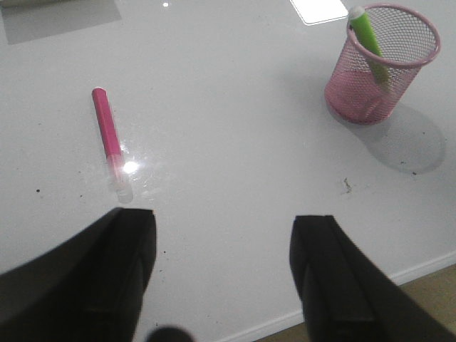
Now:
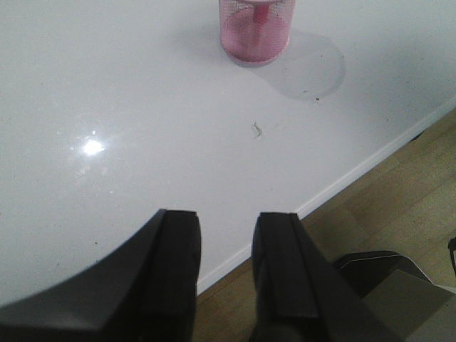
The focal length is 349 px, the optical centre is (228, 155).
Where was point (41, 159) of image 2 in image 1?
[133, 157]
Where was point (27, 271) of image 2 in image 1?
hidden
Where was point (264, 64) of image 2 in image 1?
[364, 126]
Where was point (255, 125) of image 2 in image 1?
[345, 181]
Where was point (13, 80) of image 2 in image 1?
[126, 79]
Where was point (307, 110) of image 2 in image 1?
[401, 181]
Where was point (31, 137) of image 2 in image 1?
[129, 134]
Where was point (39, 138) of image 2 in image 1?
[136, 137]
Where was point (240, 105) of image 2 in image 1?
[333, 157]
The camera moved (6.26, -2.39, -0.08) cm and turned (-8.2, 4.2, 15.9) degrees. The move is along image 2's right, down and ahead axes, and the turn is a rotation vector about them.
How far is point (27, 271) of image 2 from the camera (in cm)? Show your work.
Same point in image 1: hidden, so can't triangulate
Depth ≈ 32.5 cm
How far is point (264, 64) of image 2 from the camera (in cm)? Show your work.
Same point in image 1: (364, 126)
Lens distortion: small
Without the rotation = (364, 126) rotated by (8.2, -4.2, -15.9) degrees = (319, 43)
Parallax in x = 319 - 264 = 55 px
Pixels from centre = 319 - 228 = 91 px
Depth = (focal length × move right - pixels from centre × move ahead) / parallax = (349 × 6.26 - 91 × (-0.08)) / 55 = (2184.74 - (-7.28)) / 55 = 2192.02 / 55 = 39.9 cm
